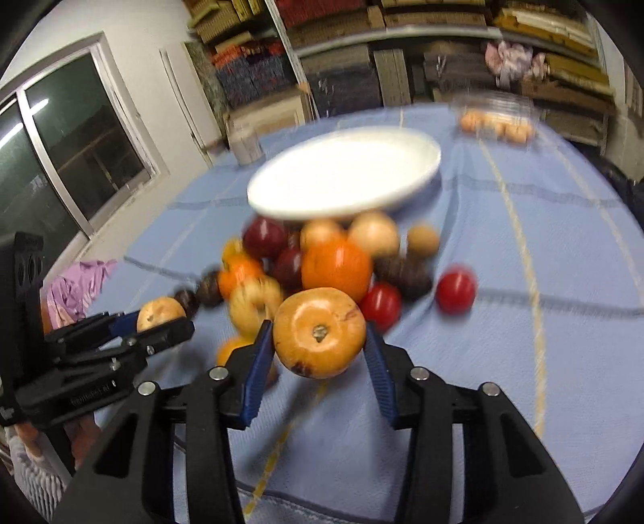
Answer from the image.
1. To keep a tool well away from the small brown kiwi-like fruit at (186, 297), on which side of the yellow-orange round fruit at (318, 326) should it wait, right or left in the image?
Right
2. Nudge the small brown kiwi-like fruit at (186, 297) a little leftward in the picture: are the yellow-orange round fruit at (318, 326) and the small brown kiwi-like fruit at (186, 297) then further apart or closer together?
Further apart
